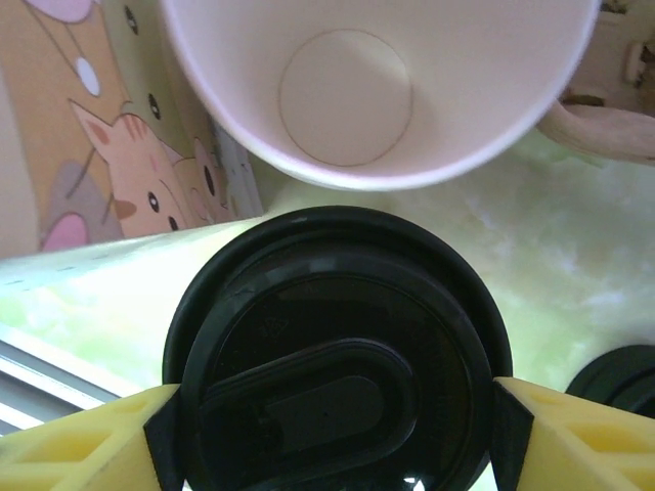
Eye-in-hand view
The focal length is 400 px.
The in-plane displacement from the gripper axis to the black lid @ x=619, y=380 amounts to 14 cm to the right and 7 cm down.
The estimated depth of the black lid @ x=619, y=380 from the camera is 20 cm.
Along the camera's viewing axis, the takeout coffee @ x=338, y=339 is 9 cm out.
